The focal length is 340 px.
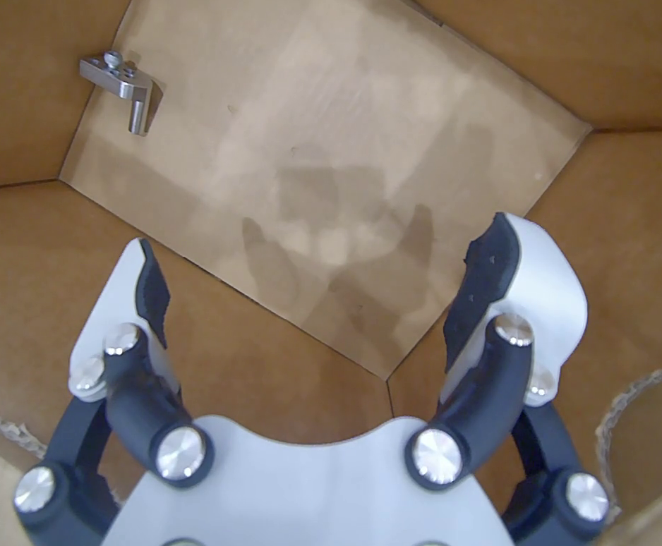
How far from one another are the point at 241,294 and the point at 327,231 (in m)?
0.079

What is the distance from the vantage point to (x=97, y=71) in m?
0.180

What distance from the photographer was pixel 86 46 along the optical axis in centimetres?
18.0

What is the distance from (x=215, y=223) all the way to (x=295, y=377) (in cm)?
11.6

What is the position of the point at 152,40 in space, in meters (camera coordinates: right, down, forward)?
(-0.118, -0.149, 0.194)

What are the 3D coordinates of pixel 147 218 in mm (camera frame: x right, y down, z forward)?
(-135, -38, 237)

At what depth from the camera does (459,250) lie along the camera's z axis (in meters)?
0.233

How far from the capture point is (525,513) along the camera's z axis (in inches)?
2.83

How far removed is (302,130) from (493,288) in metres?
0.165

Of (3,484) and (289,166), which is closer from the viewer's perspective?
(3,484)

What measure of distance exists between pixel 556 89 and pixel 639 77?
0.178ft

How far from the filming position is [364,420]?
221mm

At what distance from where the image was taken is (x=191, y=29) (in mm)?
190

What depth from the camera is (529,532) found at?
0.067m

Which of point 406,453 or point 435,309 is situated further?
point 435,309

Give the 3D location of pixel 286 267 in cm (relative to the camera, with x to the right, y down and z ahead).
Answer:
(-3.4, -0.3, 24.3)

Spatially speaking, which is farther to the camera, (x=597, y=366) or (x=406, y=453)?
(x=597, y=366)

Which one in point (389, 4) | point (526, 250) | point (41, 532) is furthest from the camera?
point (389, 4)

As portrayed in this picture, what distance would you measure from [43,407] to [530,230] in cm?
17.5

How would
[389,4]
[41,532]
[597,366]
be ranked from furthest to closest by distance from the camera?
1. [389,4]
2. [597,366]
3. [41,532]

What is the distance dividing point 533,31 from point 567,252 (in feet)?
0.366

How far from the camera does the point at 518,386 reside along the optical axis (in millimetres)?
75

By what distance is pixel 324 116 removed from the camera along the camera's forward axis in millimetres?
205
